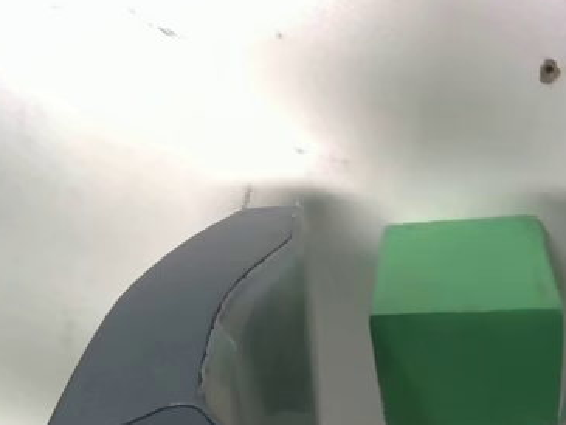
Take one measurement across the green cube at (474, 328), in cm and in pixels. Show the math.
Actual span: about 4.0 cm
Endpoints: (371, 328), (563, 328)
Apparent span = 563 - 371 = 192 px
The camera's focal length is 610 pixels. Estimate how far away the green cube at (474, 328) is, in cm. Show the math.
Depth = focal length * actual span / apparent span = 610 * 4.0 / 192 = 12.7 cm
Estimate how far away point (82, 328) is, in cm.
20.6
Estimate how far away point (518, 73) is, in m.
0.14
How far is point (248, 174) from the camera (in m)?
0.16
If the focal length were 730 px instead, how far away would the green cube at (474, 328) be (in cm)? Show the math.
Depth = focal length * actual span / apparent span = 730 * 4.0 / 192 = 15.2 cm
